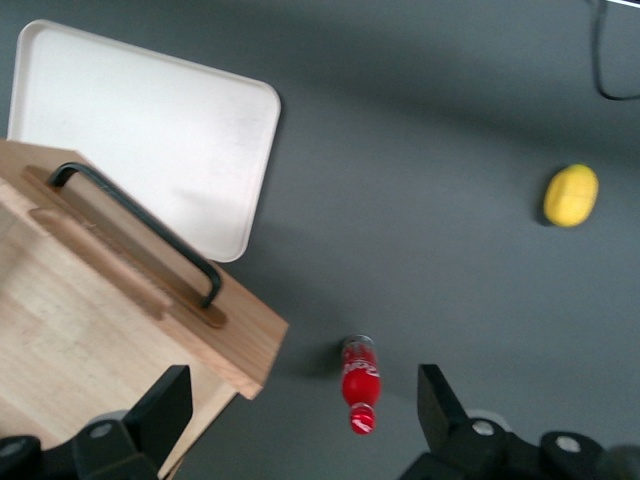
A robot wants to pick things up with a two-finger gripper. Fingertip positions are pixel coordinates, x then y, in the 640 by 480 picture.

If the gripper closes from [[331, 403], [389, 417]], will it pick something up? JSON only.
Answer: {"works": true}

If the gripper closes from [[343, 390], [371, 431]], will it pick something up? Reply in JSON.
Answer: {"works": true}

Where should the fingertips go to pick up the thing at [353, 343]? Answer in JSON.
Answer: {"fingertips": [[341, 398], [383, 406]]}

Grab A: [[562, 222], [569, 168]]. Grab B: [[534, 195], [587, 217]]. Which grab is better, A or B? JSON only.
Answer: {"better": "B", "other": "too_narrow"}

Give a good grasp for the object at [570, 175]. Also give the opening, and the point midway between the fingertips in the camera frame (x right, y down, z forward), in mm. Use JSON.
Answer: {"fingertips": [[537, 189], [593, 206]], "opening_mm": 85, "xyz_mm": [340, -60, 540]}

